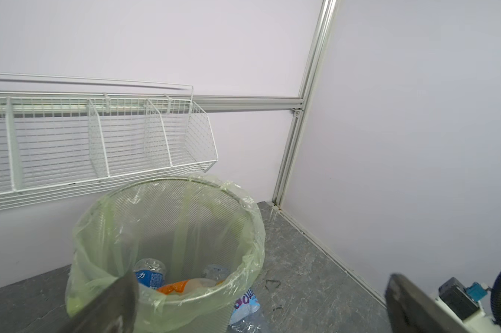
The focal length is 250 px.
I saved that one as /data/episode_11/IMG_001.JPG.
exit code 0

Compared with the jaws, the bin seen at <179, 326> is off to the left.
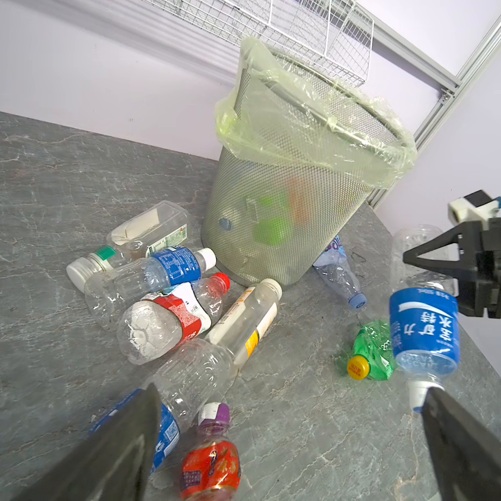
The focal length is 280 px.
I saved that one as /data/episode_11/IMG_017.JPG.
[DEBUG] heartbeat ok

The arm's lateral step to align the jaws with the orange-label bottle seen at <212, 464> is 63 millimetres to the left.
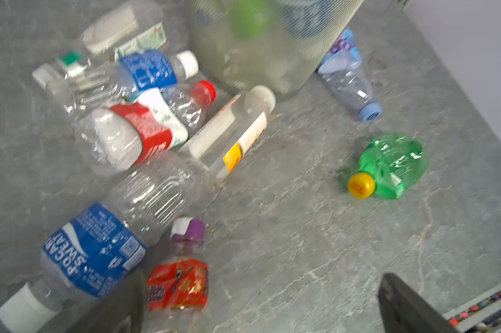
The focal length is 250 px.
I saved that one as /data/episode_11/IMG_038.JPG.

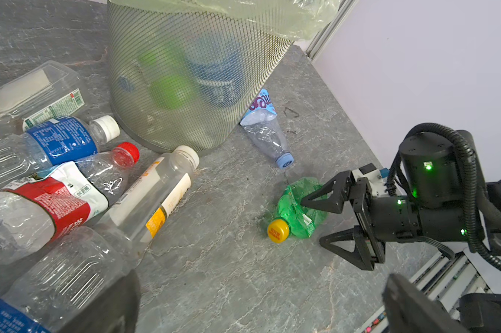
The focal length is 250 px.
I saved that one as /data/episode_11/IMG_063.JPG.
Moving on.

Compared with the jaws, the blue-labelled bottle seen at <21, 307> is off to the left.
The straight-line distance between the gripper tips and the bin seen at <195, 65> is 236 millimetres.
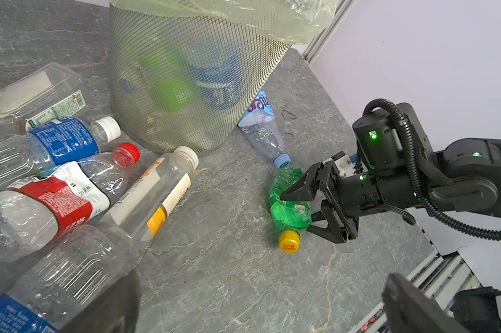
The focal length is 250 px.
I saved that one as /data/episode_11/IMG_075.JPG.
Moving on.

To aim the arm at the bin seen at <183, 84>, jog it 83 millimetres to the left and 17 millimetres up.
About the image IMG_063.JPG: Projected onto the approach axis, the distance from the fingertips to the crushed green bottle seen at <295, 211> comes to 260 millimetres.
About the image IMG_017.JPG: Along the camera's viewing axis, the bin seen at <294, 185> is 349 millimetres out.
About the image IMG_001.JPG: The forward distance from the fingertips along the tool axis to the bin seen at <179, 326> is 116 millimetres.
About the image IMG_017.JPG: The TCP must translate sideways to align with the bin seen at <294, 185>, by 17 millimetres to the right.
